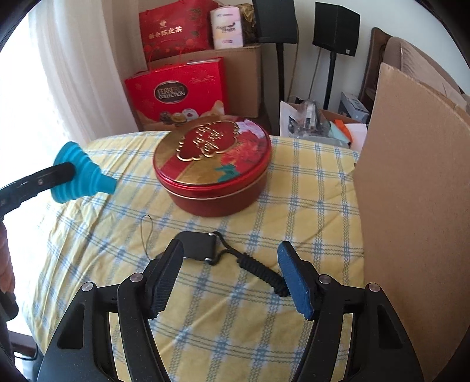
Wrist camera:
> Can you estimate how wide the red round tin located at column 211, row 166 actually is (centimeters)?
roughly 9.7 cm
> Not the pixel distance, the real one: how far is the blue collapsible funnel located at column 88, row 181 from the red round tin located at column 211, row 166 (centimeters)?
roughly 12.7 cm
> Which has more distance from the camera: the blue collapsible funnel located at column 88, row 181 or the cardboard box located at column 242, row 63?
the cardboard box
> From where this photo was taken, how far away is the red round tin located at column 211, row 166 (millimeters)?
roughly 139 mm
